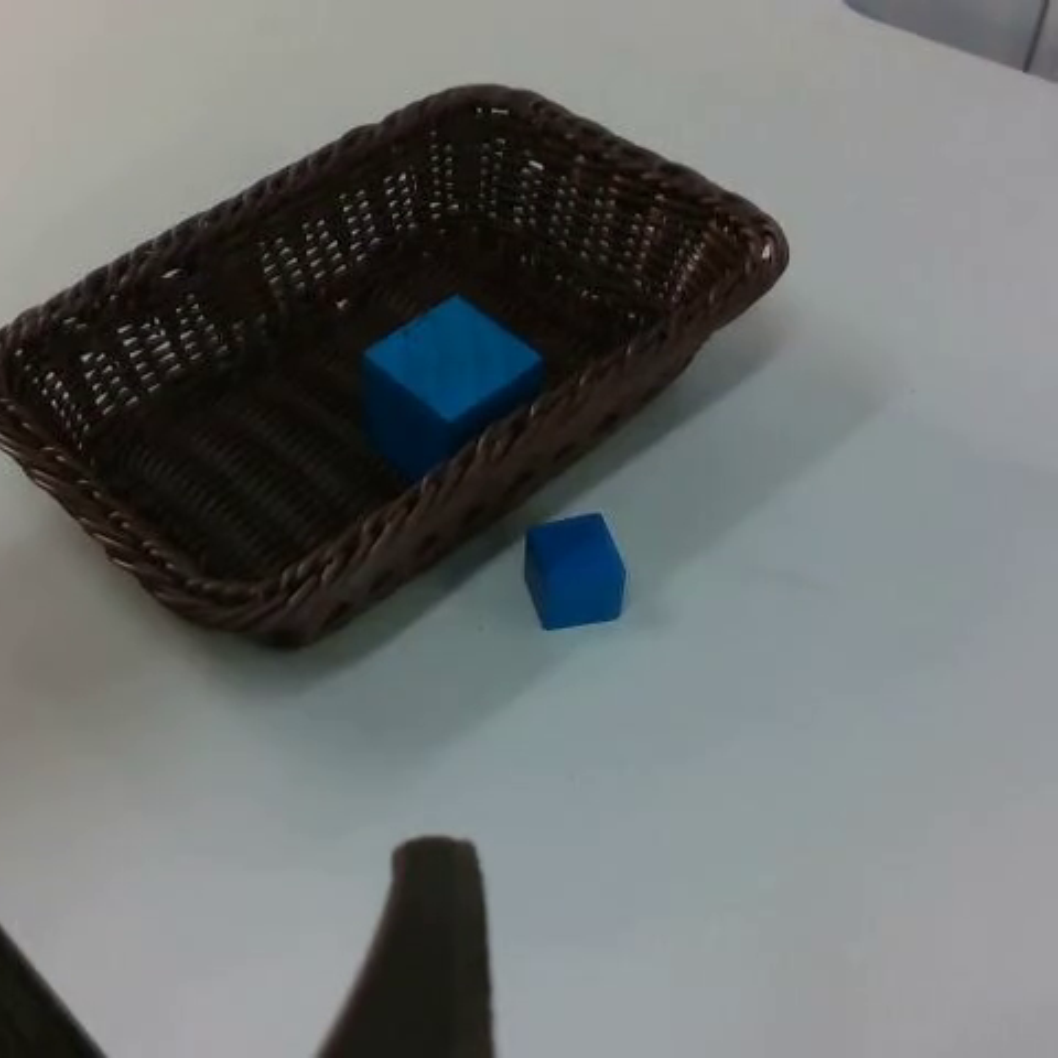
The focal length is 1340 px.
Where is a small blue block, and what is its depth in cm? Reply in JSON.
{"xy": [576, 574], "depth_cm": 48.2}
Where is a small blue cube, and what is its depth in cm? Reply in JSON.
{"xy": [448, 373], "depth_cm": 50.1}
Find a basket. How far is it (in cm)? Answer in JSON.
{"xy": [179, 397], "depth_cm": 57.9}
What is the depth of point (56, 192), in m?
0.72
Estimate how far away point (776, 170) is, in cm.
68.1
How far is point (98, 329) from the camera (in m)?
0.55
